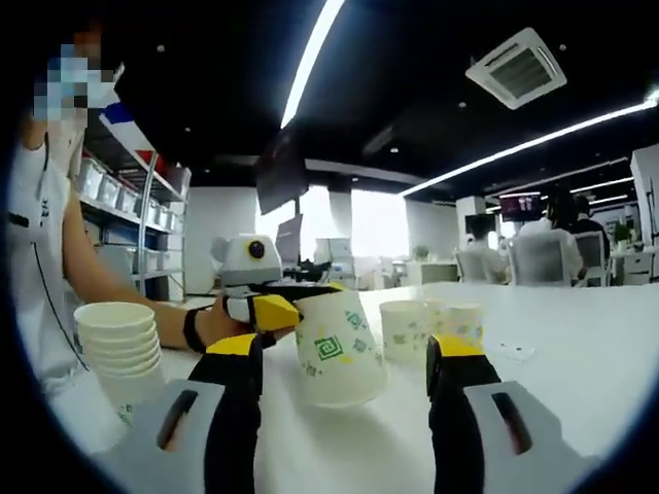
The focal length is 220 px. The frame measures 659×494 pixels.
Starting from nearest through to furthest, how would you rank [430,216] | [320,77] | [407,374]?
1. [407,374]
2. [320,77]
3. [430,216]

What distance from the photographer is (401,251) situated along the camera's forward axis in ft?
18.89

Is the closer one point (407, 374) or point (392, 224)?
point (407, 374)

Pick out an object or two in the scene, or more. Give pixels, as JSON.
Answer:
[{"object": "desk", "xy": [576, 381]}]

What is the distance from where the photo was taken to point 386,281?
4676 millimetres

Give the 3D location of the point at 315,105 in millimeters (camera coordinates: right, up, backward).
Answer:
(-354, 1857, -2614)

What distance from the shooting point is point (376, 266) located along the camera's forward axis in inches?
212.92

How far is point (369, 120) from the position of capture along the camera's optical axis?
2979 millimetres

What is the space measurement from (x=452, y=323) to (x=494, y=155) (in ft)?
13.32

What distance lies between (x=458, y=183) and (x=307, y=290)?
5971 millimetres

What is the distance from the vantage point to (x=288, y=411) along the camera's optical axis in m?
0.16

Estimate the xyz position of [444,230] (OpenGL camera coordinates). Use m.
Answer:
(3.181, 0.282, -6.223)

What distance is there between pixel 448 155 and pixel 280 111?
128.79 inches

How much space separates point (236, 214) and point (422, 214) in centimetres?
503.2

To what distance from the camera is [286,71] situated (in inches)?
73.36

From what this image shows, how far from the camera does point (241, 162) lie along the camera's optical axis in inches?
147.96

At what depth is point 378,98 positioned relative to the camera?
2.41 meters

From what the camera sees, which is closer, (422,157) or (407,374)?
(407,374)
